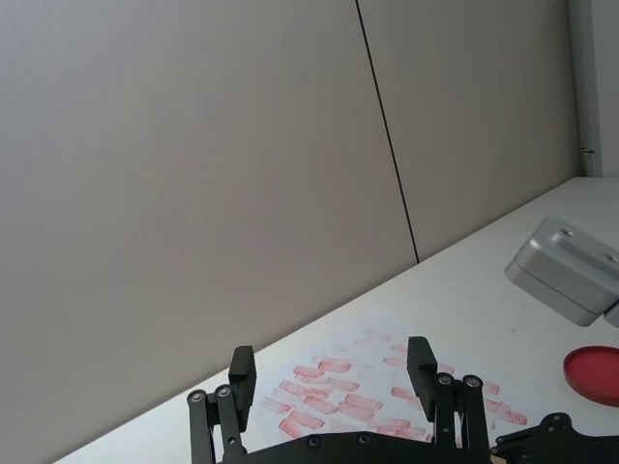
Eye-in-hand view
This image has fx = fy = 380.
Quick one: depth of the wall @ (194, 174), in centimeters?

about 42.9cm

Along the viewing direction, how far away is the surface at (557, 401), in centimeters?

about 31.2cm

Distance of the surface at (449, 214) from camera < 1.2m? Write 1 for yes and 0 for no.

1

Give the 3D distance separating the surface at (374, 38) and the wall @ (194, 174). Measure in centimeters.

about 30.5cm

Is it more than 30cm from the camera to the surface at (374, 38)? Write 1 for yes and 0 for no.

1

